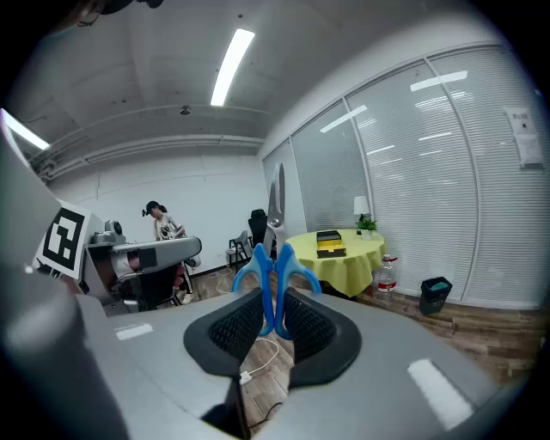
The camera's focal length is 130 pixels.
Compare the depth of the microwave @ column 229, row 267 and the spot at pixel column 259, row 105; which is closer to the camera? Not found
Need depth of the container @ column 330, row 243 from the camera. About 1.02 m
